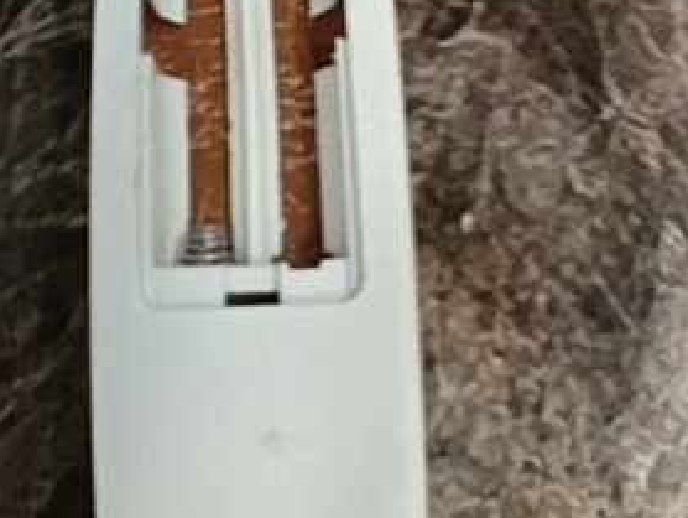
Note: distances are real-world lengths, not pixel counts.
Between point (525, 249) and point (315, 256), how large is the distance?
0.100 feet

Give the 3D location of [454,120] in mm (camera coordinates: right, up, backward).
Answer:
(15, 18, -112)

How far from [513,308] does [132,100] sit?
0.177 feet

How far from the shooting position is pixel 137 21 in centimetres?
9.4

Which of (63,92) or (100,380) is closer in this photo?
(100,380)

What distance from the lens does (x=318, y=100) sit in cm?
9.7

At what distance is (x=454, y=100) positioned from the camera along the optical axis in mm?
113

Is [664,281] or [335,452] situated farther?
[664,281]

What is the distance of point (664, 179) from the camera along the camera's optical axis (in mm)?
109

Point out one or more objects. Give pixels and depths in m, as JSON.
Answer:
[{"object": "white remote control", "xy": [253, 432], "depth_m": 0.086}]

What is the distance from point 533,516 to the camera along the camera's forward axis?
10.3cm

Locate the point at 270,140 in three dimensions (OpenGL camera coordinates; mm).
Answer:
(-8, 14, -97)

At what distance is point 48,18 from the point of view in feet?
0.392

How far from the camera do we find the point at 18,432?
11.0 centimetres

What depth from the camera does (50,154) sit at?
0.380ft

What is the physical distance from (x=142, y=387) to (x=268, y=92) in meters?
0.037

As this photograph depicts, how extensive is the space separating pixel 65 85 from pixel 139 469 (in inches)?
2.38
